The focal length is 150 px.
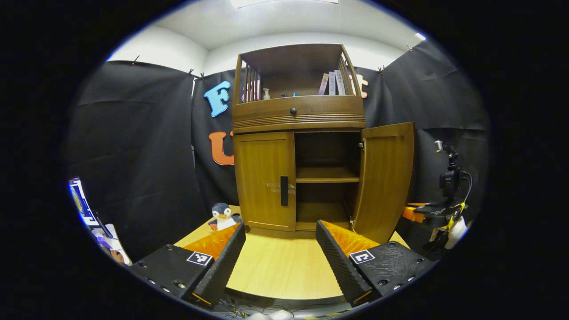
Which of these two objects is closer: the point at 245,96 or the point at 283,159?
the point at 283,159

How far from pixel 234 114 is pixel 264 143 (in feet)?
0.650

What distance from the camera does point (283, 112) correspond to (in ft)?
1.682

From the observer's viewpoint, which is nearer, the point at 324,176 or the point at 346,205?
the point at 324,176

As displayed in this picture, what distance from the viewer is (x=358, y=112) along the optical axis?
0.440 m

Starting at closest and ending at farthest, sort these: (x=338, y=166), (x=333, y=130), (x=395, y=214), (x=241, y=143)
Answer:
(x=395, y=214) → (x=333, y=130) → (x=241, y=143) → (x=338, y=166)

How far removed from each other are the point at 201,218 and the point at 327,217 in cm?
96.4

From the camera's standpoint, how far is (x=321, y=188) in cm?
88.2

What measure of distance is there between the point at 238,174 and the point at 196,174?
648 mm

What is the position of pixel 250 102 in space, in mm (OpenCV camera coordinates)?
(-136, -280, 536)

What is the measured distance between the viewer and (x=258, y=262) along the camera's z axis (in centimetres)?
44.4

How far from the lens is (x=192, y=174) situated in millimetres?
928

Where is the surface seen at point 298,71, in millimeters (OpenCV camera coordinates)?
(97, -650, 732)

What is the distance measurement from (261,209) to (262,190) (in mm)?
111

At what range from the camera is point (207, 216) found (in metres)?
1.004

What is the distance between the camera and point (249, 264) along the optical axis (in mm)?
423

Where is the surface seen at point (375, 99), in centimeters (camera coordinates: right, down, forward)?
(76.3, -57.8, 87.9)

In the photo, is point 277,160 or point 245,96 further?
point 245,96

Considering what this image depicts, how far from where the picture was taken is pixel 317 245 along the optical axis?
1.821 feet

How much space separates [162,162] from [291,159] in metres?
0.857

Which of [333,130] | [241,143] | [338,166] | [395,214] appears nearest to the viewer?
[395,214]

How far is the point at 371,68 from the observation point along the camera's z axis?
82.8 cm

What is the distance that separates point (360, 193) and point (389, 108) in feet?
3.183
